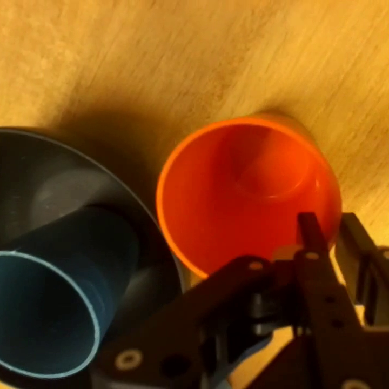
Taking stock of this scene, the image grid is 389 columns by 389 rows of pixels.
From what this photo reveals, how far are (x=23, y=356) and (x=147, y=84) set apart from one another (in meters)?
0.17

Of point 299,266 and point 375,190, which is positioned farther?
point 375,190

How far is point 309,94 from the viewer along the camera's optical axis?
21.9 cm

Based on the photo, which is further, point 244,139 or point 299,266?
point 244,139

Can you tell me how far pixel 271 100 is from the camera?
0.23m

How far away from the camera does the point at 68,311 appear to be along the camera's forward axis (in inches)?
10.75

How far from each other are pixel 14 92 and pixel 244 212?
0.16 metres

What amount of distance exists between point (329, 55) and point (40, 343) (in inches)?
9.19

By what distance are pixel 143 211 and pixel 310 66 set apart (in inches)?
5.52

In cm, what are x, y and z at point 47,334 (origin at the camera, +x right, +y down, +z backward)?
(-8.7, 8.4, -25.4)

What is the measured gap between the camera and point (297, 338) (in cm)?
9.3

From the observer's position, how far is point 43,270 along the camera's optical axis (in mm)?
276

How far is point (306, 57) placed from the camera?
0.699 feet

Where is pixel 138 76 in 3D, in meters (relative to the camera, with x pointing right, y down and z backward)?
(-0.033, -0.070, -0.244)

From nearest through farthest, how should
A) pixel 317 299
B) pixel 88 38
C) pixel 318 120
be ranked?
pixel 317 299
pixel 318 120
pixel 88 38

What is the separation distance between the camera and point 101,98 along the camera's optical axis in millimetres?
256

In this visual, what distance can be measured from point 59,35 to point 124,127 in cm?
6.3

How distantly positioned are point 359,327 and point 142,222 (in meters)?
0.20

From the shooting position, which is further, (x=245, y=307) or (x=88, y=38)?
(x=88, y=38)

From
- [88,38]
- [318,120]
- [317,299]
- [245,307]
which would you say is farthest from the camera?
[88,38]

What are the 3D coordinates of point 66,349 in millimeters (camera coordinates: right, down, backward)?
(-72, 89, -241)

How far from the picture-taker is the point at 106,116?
0.26 m

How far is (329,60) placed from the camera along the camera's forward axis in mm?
210
